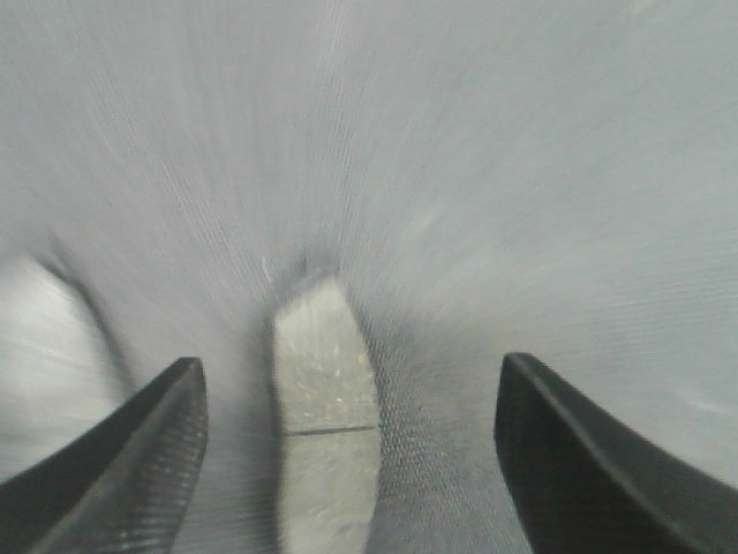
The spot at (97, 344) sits 7.5 in from the camera.
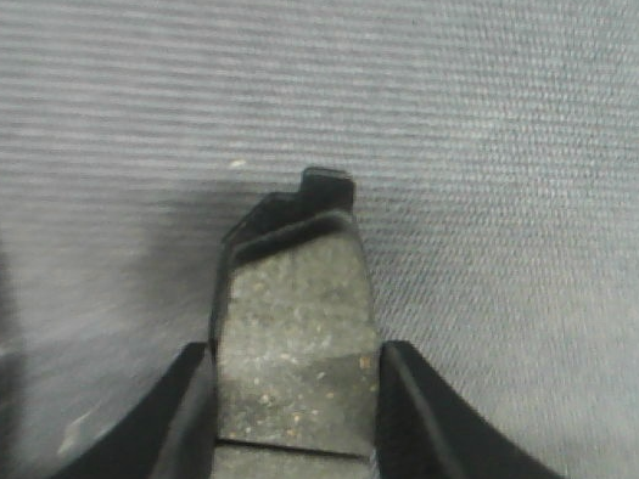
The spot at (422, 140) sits 5.6 in from the camera.
